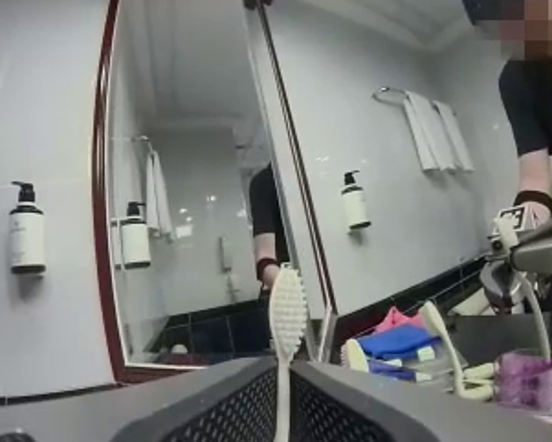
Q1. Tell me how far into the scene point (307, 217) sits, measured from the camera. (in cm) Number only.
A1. 72.6

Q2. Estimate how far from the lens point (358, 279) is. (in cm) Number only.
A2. 76.1

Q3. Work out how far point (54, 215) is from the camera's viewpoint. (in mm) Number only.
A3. 460

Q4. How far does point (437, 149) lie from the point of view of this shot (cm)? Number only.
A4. 105.5

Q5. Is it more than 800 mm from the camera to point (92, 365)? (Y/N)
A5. N

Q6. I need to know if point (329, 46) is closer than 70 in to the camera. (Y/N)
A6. Y

